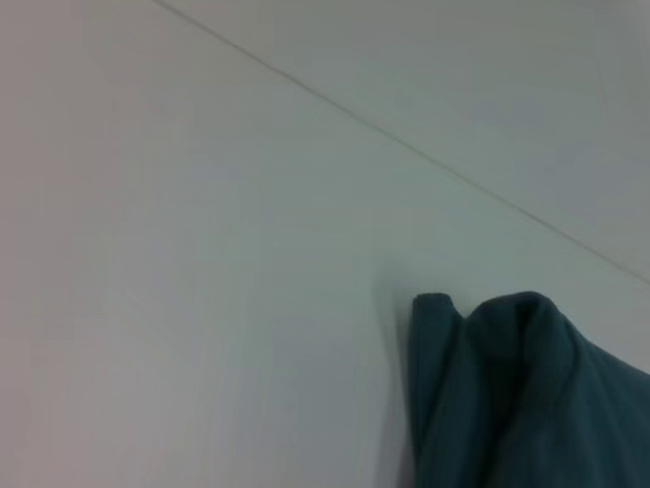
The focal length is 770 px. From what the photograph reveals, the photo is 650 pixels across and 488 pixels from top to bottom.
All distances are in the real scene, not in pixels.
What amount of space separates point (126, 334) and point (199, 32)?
14.9cm

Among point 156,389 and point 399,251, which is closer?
point 156,389

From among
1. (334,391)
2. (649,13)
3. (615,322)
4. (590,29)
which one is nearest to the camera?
(334,391)

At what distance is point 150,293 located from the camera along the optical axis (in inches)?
8.58

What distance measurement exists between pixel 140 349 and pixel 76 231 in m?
0.039

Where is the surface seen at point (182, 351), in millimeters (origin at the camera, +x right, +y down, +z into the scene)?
(-39, 30, 212)

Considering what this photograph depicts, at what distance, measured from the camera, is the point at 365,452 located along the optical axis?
226 mm

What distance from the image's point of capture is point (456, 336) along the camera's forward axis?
27.4 cm

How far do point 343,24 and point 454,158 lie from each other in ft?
0.286

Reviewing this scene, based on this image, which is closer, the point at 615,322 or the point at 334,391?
the point at 334,391

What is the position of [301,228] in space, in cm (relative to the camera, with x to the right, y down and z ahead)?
(-0.8, -0.5, 27.1)

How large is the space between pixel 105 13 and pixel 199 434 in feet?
0.534

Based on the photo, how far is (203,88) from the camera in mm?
288

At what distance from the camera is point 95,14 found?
27.9 centimetres

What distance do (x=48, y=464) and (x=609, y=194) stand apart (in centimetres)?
35.1

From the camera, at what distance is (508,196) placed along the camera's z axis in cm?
36.7

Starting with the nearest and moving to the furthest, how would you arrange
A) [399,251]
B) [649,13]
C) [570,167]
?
[399,251] → [570,167] → [649,13]

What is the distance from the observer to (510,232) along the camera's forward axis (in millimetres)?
348

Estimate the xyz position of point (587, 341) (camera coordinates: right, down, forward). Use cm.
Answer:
(11.2, 4.1, 32.4)

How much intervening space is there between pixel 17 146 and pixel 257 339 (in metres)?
0.088

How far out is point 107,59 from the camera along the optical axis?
268 mm

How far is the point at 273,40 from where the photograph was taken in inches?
13.23

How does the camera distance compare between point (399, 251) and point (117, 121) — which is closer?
point (117, 121)
